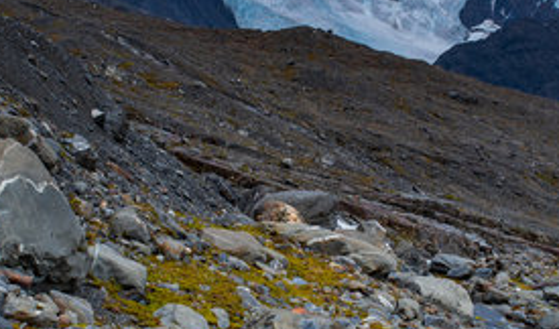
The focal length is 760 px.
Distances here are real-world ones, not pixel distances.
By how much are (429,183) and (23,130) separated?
46.9m

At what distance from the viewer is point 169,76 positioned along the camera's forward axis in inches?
2500

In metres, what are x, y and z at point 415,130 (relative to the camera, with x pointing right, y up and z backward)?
(13.82, 3.37, -75.97)

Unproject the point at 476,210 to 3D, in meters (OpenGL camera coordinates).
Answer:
(13.41, -3.11, -50.58)

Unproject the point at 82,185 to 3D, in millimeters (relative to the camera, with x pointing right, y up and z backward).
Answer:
(-4034, -450, -15912)

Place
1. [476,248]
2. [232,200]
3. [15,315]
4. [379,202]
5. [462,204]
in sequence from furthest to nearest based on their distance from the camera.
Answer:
1. [462,204]
2. [379,202]
3. [476,248]
4. [232,200]
5. [15,315]

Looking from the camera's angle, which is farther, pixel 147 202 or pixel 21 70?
pixel 21 70

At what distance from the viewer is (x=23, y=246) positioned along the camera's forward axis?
10.9 m

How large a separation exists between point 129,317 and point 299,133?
48.4 meters

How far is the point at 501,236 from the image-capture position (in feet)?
133

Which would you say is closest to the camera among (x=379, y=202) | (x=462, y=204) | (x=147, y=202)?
(x=147, y=202)

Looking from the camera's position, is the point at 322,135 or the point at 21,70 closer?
the point at 21,70

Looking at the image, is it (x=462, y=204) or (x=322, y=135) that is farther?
(x=322, y=135)

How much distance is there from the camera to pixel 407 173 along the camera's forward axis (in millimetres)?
60333

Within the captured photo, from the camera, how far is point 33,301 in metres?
9.96

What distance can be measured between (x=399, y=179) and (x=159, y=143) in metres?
26.0

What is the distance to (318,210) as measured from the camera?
26.7 metres

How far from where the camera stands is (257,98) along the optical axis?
69.6m

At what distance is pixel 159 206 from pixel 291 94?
6052 centimetres

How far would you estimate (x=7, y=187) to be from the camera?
1144 centimetres

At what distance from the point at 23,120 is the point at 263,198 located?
12064 mm

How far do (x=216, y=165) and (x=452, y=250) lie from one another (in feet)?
34.7

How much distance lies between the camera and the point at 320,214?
87.8ft
